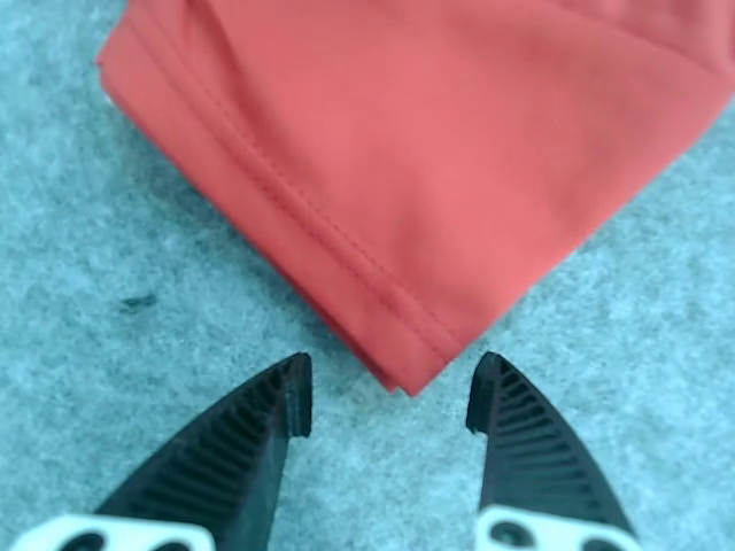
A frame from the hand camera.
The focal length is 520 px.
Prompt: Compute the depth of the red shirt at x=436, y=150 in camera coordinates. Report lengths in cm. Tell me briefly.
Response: Relative to the camera, the red shirt at x=436, y=150 sits at a depth of 12 cm.

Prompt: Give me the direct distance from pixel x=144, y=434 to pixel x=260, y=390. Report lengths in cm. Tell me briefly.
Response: Measured in 3D, the distance from pixel x=144, y=434 to pixel x=260, y=390 is 4 cm.

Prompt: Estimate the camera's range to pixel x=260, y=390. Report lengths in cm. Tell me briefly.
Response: Seen from the camera, pixel x=260, y=390 lies at a depth of 11 cm.

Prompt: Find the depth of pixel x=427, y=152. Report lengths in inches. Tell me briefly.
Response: Measured from the camera, pixel x=427, y=152 is 5 in away.

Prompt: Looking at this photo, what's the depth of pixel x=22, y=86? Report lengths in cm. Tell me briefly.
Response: The distance between the lens and pixel x=22, y=86 is 13 cm.

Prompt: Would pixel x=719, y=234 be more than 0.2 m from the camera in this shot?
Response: no

